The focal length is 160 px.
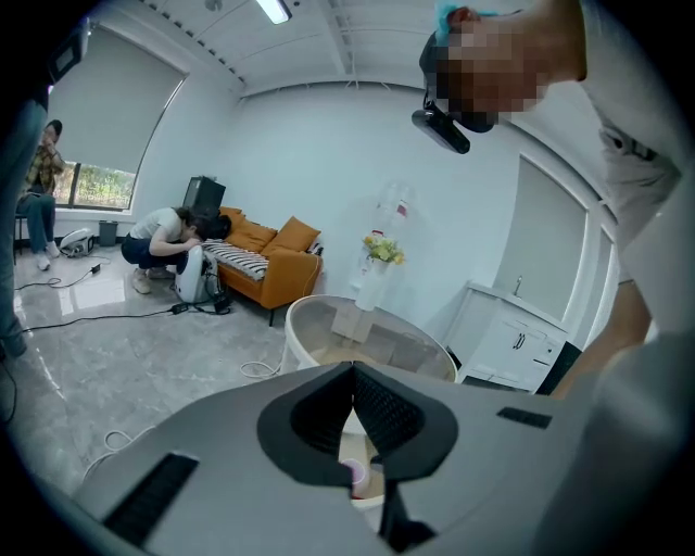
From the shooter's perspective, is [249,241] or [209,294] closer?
[209,294]

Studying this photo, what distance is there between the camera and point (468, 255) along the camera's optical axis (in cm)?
126.9

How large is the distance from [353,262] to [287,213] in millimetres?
880

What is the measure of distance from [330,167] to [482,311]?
1.840 m

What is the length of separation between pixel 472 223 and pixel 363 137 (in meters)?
1.339

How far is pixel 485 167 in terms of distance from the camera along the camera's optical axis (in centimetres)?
111.5

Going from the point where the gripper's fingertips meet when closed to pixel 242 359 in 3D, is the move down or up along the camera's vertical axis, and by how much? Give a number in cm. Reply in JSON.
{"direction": "down", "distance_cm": 36.1}

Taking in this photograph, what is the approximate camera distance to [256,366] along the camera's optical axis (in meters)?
0.706

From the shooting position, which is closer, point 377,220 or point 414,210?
point 377,220

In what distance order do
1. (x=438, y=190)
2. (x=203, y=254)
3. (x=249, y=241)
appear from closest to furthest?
(x=203, y=254) → (x=438, y=190) → (x=249, y=241)

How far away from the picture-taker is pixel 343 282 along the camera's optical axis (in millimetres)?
1545

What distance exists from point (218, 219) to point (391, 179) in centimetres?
177.7

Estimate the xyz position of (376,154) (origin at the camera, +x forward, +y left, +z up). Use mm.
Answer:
(1338, -249, 1190)

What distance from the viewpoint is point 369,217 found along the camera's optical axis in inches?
56.00

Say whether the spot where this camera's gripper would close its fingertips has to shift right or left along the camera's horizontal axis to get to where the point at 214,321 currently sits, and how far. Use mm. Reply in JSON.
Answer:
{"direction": "left", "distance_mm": 878}

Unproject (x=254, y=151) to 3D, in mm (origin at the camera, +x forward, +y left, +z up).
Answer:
(1615, 1227, 1643)

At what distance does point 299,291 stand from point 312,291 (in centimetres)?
23.3

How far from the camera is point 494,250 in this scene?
1203 millimetres

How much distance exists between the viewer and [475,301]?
45.19 inches

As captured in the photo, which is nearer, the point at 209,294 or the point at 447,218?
the point at 209,294

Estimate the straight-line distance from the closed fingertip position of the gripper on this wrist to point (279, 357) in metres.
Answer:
0.915

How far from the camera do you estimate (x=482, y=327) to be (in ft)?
3.110

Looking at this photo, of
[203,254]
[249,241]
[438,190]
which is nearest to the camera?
[203,254]

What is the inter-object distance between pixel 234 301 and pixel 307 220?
100.3 centimetres

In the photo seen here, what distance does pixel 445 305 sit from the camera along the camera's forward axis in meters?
1.364

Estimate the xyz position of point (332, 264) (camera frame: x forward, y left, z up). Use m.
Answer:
(1.548, 0.165, 0.139)

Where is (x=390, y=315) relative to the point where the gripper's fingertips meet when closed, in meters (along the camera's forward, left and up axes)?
(0.700, -0.196, -0.132)
